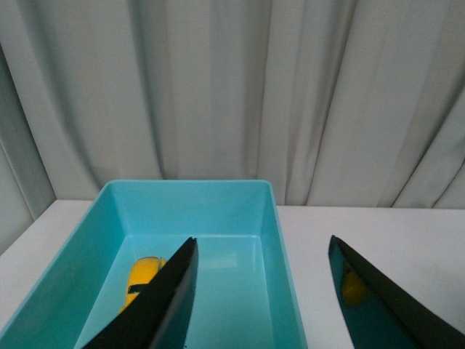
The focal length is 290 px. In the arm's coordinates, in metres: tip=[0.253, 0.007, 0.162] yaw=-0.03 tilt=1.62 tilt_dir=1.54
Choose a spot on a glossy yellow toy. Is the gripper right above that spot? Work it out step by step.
Glossy yellow toy: at (146, 268)
Going straight down, the gripper lands: below the picture
Gap right in the picture ≈ -0.110 m
Gap up in the picture ≈ 0.186 m
Picture right, in the arm's axes = (cos(yaw), sin(yaw)) = (cos(-0.03), sin(-0.03)) = (1.000, -0.030)
Picture up, in the arm's axes = (-sin(yaw), cos(yaw)) = (0.030, 1.000)
Move = gap right × picture right + gap up × picture up = -0.110 × (1.000, -0.030) + 0.186 × (0.030, 1.000) = (-0.104, 0.189) m
Goal = tip + move = (0.253, 0.007) + (-0.104, 0.189) = (0.149, 0.196) m
Length of the move = √((-0.104)² + 0.189²) = 0.216 m
Lined up (within 0.02 m)? 0.216 ≥ 0.02, so no
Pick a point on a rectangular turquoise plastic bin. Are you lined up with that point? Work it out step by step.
Rectangular turquoise plastic bin: at (245, 308)
Going straight down, the gripper lands: below the picture
Gap right in the picture ≈ 0.014 m
Gap up in the picture ≈ 0.161 m
Picture right, in the arm's axes = (cos(yaw), sin(yaw)) = (cos(-0.03), sin(-0.03)) = (1.000, -0.030)
Picture up, in the arm's axes = (-sin(yaw), cos(yaw)) = (0.030, 1.000)
Move = gap right × picture right + gap up × picture up = 0.014 × (1.000, -0.030) + 0.161 × (0.030, 1.000) = (0.019, 0.161) m
Goal = tip + move = (0.253, 0.007) + (0.019, 0.161) = (0.272, 0.168) m
Length of the move = √(0.019² + 0.161²) = 0.162 m
Lined up (within 0.02 m)? 0.162 ≥ 0.02, so no
